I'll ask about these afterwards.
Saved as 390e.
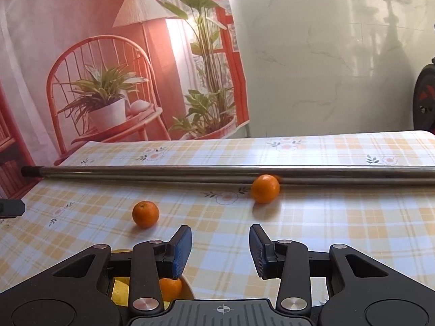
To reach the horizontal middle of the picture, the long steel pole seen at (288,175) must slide left.
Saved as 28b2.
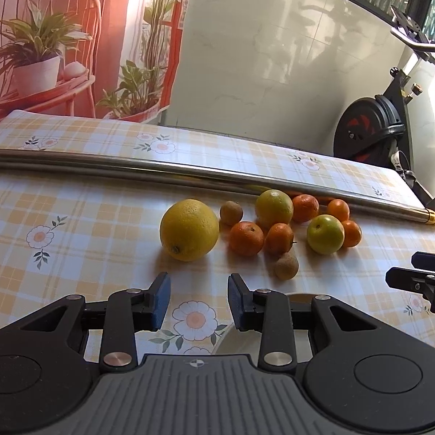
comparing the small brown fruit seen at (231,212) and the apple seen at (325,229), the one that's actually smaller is the small brown fruit.
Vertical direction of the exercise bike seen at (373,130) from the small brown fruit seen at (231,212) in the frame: up
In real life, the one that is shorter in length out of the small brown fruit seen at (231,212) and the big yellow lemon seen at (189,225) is the small brown fruit.
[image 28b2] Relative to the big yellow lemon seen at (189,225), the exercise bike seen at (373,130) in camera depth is farther.
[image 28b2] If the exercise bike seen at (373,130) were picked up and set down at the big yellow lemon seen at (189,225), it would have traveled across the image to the left.
